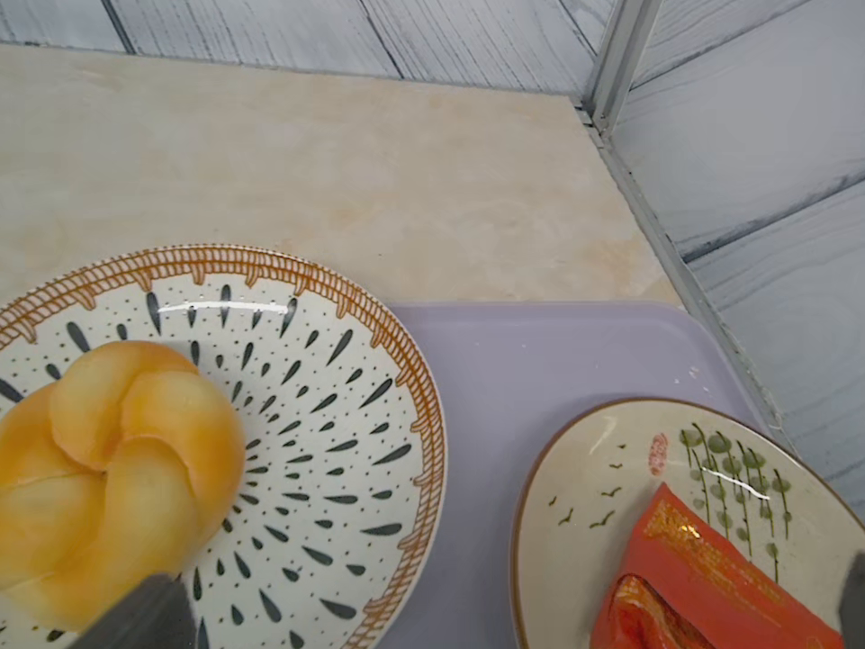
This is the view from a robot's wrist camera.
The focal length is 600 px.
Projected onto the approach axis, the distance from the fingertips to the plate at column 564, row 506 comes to 129 millimetres.
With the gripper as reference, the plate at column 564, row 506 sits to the right.
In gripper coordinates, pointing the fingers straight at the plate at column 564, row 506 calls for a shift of 32 millimetres to the right and 130 millimetres down.
